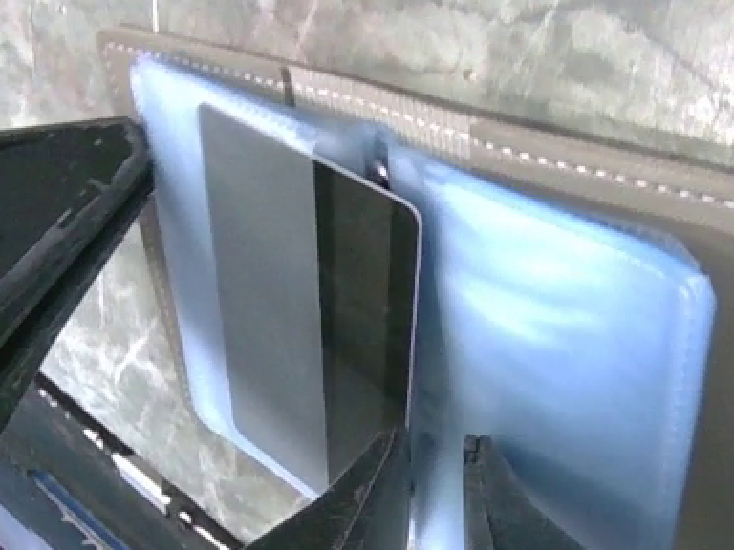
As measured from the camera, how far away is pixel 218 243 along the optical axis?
7.02 inches

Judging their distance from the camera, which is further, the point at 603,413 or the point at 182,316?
the point at 182,316

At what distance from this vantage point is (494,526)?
9.4cm

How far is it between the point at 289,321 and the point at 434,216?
0.049 metres

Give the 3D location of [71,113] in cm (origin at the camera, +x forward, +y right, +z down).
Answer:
(21.9, -7.2, -3.9)

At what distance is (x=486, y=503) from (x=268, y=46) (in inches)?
3.73

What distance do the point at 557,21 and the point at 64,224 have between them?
10.0 centimetres

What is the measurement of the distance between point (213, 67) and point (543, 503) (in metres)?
0.104

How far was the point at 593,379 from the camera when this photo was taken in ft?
0.400

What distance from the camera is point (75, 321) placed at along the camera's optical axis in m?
0.277

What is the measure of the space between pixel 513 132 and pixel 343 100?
0.035 meters

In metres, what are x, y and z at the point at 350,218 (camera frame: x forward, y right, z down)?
(0.144, -0.002, -0.009)

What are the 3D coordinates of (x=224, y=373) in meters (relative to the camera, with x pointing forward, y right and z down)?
(0.200, -0.033, 0.023)

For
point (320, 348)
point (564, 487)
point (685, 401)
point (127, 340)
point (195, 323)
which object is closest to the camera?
point (685, 401)

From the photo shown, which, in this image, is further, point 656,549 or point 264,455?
point 264,455

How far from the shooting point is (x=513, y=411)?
0.446ft

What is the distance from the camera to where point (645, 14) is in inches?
4.16

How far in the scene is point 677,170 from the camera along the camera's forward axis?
0.109 metres

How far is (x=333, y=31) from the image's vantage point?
0.476ft

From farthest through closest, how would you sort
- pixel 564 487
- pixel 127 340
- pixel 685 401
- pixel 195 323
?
pixel 127 340 > pixel 195 323 > pixel 564 487 > pixel 685 401

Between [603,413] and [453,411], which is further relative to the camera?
[453,411]

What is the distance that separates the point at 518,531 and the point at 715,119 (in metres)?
0.058

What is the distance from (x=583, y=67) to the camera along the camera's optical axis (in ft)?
0.376
